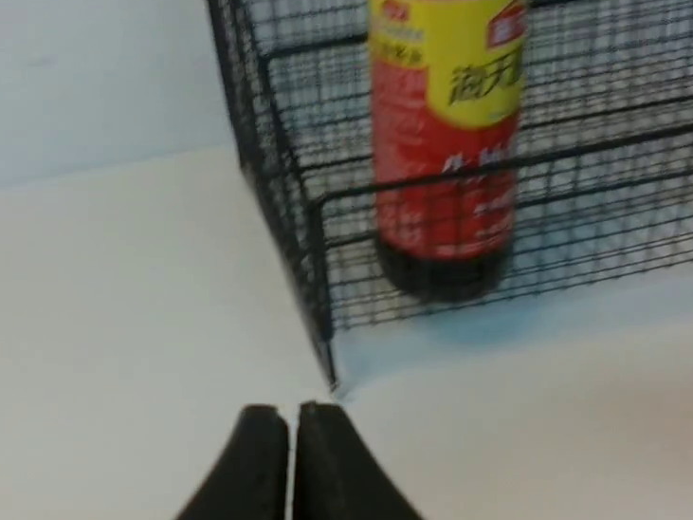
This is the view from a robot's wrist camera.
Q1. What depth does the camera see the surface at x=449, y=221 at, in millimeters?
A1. 396 millimeters.

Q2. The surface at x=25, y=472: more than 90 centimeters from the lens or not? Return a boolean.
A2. False

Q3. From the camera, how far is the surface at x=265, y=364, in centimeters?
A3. 46.8 centimeters.

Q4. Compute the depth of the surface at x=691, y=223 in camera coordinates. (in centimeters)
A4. 54.4 centimeters.

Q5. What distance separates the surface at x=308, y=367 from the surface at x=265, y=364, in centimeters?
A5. 2.4 centimeters.

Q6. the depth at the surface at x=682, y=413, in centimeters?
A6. 40.7 centimeters.

